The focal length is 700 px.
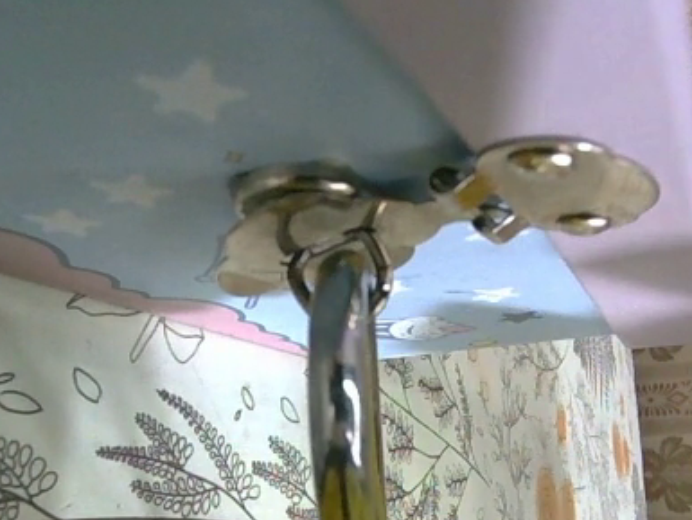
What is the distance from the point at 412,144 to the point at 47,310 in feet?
0.182

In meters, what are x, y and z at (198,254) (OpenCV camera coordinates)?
(-0.017, -0.001, 0.080)

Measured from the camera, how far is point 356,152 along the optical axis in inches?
2.26

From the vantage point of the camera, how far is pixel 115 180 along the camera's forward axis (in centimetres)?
6.1

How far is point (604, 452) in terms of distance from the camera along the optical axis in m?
0.432

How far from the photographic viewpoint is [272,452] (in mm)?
124

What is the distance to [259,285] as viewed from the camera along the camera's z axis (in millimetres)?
88

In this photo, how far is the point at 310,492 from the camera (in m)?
0.133

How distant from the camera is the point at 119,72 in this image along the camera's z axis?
0.047 m

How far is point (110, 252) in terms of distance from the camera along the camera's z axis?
0.078m

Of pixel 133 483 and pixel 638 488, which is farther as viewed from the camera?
pixel 638 488

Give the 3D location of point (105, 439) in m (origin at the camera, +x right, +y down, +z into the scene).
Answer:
(-0.032, 0.024, 0.092)

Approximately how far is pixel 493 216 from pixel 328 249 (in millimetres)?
16

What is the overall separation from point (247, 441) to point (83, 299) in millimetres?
40

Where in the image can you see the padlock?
(346, 418)

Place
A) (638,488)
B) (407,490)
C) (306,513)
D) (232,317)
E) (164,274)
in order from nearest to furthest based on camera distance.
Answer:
(164,274) → (232,317) → (306,513) → (407,490) → (638,488)

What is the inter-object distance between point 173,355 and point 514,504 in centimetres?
18.3

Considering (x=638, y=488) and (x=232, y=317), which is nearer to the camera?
(x=232, y=317)
